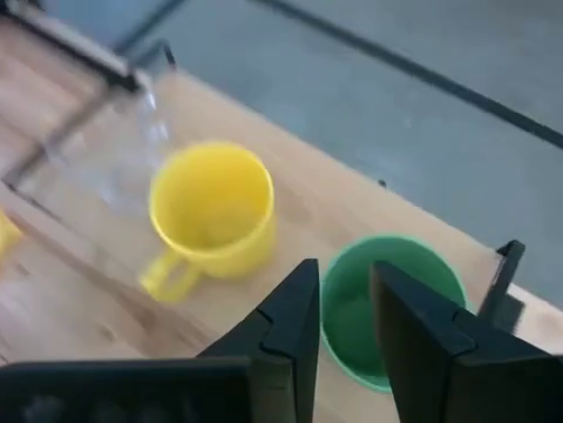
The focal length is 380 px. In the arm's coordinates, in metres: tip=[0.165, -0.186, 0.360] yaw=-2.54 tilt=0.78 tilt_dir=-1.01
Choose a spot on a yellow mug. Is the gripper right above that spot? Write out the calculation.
Yellow mug: pixel (214, 189)
Spot straight below the gripper: (314, 356)
Gap right in the picture ≈ -0.089 m
Gap up in the picture ≈ 0.117 m
Picture right, in the arm's axes = (cos(yaw), sin(yaw)) = (cos(-2.54), sin(-2.54)) = (-0.824, -0.566)
Picture up, in the arm's axes = (-sin(yaw), cos(yaw)) = (0.566, -0.824)
Move = gap right · picture right + gap up · picture up = -0.089 · (-0.824, -0.566) + 0.117 · (0.566, -0.824) = (0.140, -0.046) m
New position = tip + move = (0.165, -0.186) + (0.140, -0.046) = (0.305, -0.232) m
Distance to move = √(0.140² + (-0.046)²) = 0.147 m
Lined up (within 0.02 m)? 0.147 ≥ 0.02, so no
